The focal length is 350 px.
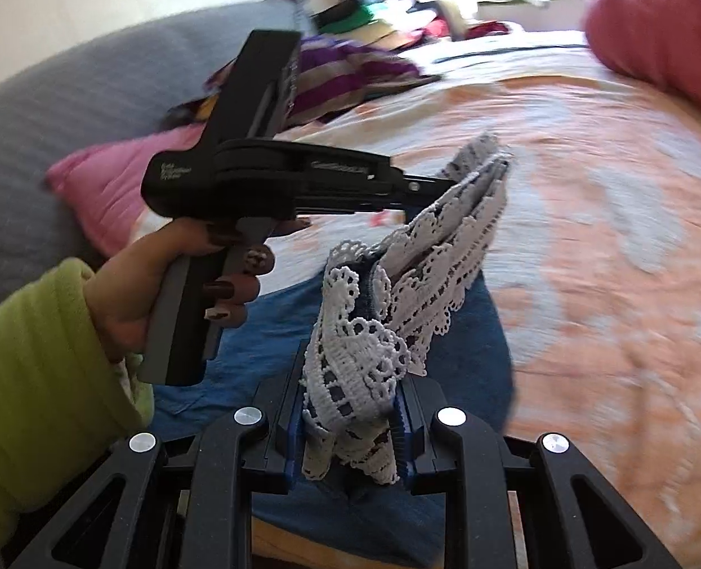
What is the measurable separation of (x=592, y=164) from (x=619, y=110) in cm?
22.9

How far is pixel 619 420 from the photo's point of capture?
0.134 metres

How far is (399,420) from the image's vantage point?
8.6cm

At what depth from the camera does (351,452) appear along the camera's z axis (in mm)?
112

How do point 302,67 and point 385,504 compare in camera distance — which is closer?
point 385,504

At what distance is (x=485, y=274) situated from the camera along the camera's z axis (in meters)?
0.259

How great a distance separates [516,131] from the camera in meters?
0.448

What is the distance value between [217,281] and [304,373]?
0.091 meters

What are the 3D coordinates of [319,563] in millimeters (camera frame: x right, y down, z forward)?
(-16, 152, 143)

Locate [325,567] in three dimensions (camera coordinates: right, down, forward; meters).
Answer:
(-0.012, 0.153, 0.141)

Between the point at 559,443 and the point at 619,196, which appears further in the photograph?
the point at 619,196

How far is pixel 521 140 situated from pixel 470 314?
0.340 meters

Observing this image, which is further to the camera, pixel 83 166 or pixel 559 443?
pixel 83 166

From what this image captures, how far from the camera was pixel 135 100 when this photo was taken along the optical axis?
2.424 feet

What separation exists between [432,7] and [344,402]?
271.9 centimetres

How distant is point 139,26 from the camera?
73.7 centimetres

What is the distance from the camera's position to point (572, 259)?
23.6 centimetres

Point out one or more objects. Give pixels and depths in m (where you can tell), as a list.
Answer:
- pink pillow (103, 186): 0.583 m
- bunched lace hem (357, 371)
- grey blanket (19, 124)
- pants (469, 326): 0.216 m
